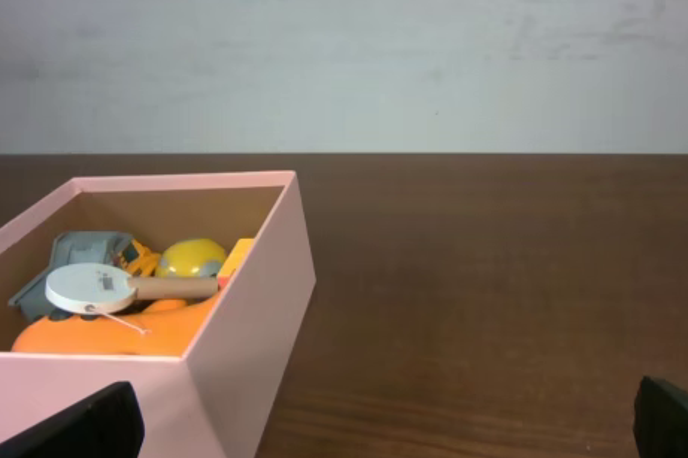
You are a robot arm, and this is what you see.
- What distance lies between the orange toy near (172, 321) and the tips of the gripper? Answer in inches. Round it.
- 9 inches
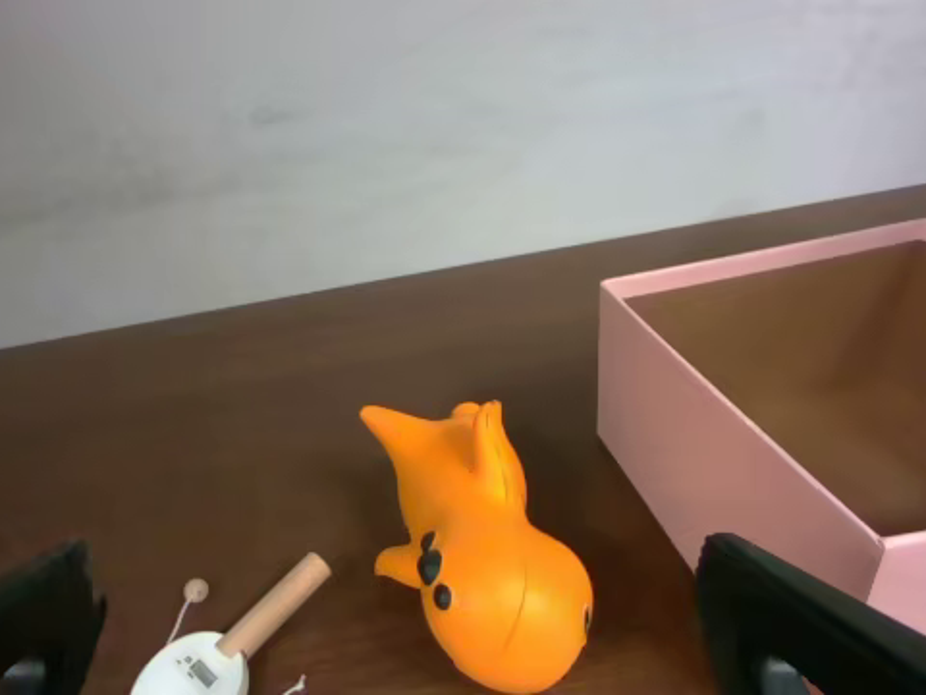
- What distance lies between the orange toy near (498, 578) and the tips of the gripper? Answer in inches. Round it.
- 6 inches
